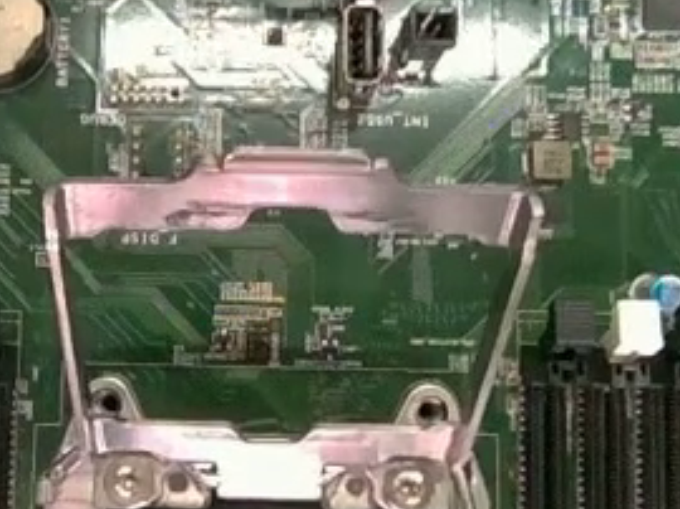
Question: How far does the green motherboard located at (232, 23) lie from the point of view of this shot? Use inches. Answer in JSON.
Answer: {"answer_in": 7.1}

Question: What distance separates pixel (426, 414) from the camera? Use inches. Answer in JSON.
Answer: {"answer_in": 7.0}

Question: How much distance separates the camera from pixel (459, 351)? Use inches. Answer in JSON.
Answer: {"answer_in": 7.0}

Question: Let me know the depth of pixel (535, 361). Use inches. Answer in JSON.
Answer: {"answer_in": 7.0}

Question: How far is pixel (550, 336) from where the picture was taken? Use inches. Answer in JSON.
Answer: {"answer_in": 6.6}

